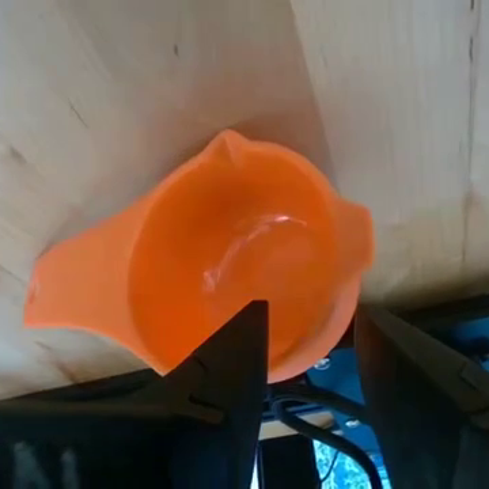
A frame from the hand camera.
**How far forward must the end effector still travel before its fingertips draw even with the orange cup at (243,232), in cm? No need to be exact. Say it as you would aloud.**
Five centimetres.

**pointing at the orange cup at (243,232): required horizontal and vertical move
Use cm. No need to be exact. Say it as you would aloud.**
Two centimetres left, zero centimetres up.

